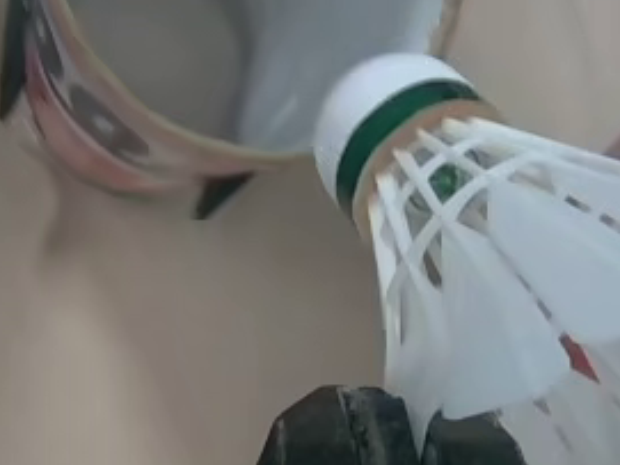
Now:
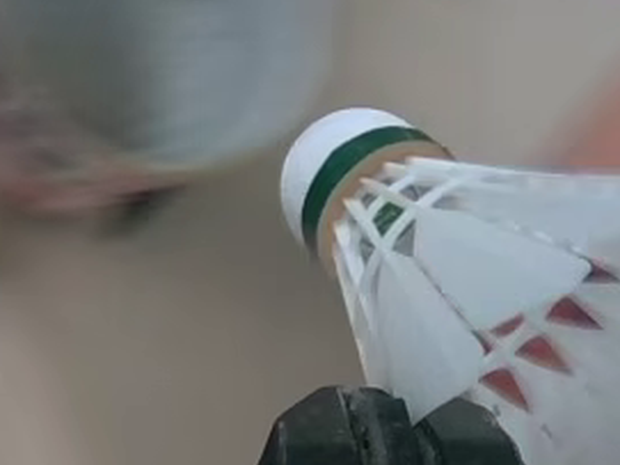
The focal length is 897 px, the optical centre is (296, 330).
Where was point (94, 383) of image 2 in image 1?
[182, 376]
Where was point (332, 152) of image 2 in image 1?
moved
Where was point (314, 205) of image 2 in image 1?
moved
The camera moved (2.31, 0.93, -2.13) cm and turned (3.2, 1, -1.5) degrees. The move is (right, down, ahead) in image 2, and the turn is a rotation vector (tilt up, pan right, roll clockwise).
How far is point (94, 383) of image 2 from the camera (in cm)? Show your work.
Match in image 1: (182, 376)
Lens distortion: small
With the camera's turn undone = (182, 376) rotated by (-3.2, -1, 1.5) degrees = (164, 423)
Parallax in x = 164 - 94 = 70 px
Pixels from centre = 164 - 296 = -132 px
Depth = (focal length * move right - pixels from centre * move ahead) / parallax = (897 * 2.31 - (-132) * (-2.13)) / 70 = (2072.07 - 281.16) / 70 = 1790.91 / 70 = 25.6 cm
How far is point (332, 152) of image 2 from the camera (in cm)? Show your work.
Match in image 1: it moved, so can't triangulate
Depth by eye ≈ 13.0 cm
